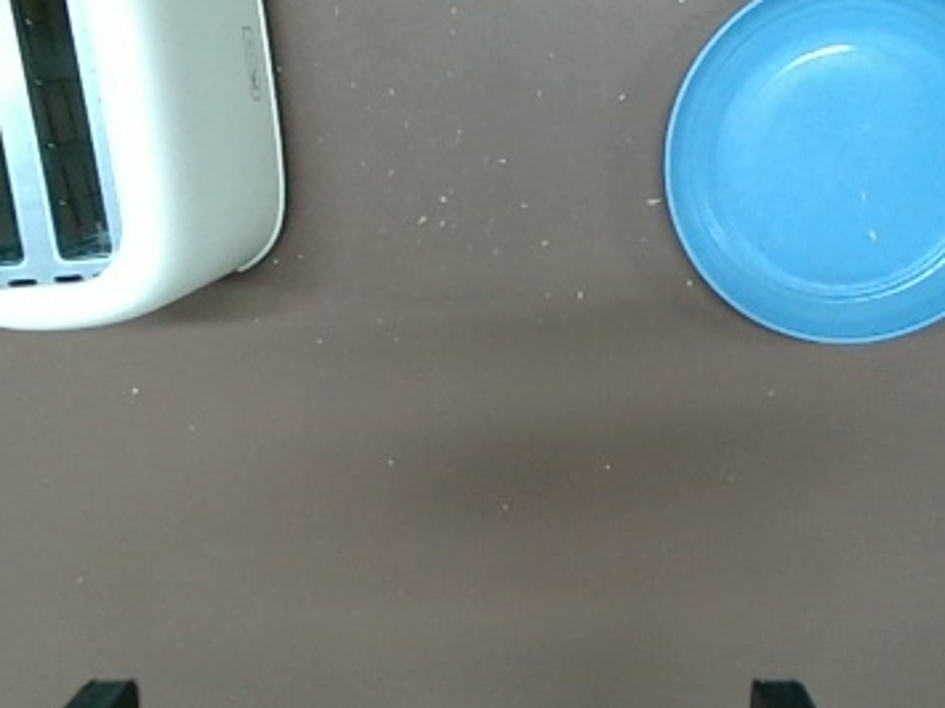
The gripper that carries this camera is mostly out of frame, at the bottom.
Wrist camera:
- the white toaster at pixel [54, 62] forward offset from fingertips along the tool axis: 11.7 in
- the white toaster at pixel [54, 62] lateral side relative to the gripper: left
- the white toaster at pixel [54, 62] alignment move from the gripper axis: left 7.5 in; up 5.7 in
